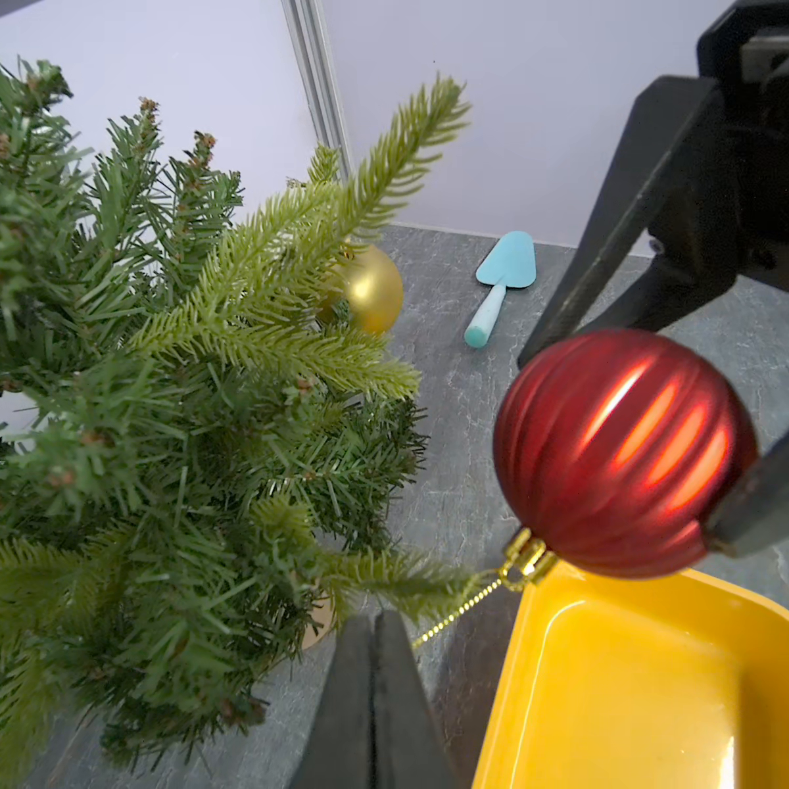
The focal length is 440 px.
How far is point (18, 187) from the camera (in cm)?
13.5
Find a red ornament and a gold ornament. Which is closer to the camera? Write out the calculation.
Red ornament: at (622, 434), depth: about 8.5 cm
Gold ornament: at (372, 288), depth: about 25.9 cm
Depths: 8.5 < 25.9
Closer to the camera: red ornament
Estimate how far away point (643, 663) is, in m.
0.294
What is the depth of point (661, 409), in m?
0.084
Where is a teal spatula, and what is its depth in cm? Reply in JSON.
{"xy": [508, 269], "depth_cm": 56.5}
